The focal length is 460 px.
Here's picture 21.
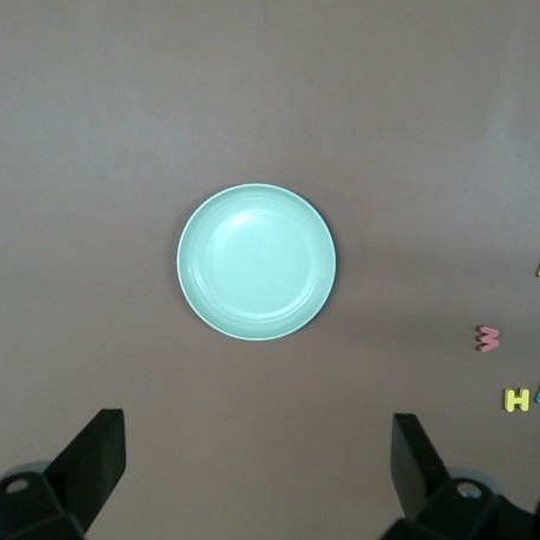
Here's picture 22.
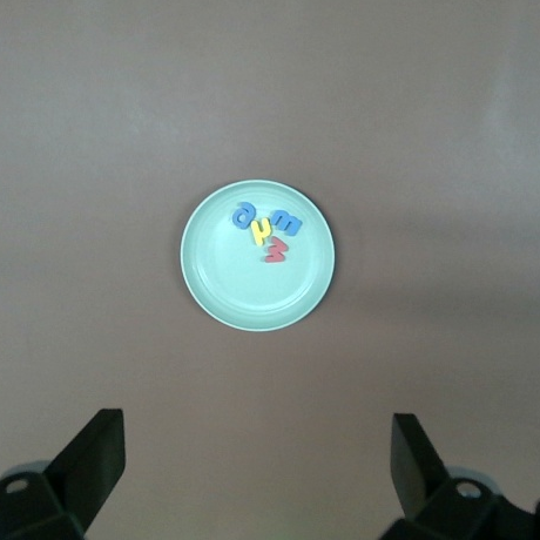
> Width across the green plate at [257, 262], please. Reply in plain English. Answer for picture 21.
7.9 in or so.
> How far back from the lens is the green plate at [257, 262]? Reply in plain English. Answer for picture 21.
That's 23.3 in.
